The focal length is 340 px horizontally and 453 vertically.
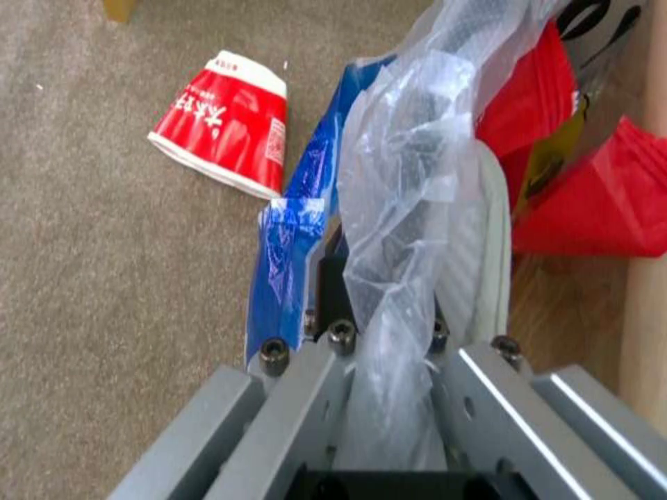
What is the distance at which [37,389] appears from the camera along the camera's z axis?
1.020ft

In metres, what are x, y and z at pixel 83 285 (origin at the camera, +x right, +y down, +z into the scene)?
(-0.254, 0.026, 0.343)

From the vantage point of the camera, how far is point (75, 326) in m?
0.33

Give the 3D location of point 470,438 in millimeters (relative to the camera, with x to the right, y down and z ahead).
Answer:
(34, 35, 84)

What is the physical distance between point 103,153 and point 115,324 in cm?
15.4

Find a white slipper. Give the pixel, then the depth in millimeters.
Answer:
(489, 230), 112 millimeters

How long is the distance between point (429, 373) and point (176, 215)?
0.35 meters

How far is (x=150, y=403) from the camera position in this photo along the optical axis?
1.060ft

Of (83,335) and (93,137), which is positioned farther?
(93,137)

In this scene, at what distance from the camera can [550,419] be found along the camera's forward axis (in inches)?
2.65

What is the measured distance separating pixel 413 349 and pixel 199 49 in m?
0.47

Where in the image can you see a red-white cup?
(226, 131)

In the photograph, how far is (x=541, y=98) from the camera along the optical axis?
11.1 cm

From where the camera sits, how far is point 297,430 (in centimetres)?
6.9

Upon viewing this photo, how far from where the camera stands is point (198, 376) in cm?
33.7

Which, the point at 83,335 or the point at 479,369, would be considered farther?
the point at 83,335

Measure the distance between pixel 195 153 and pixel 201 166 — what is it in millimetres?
13

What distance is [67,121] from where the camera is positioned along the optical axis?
39.2cm
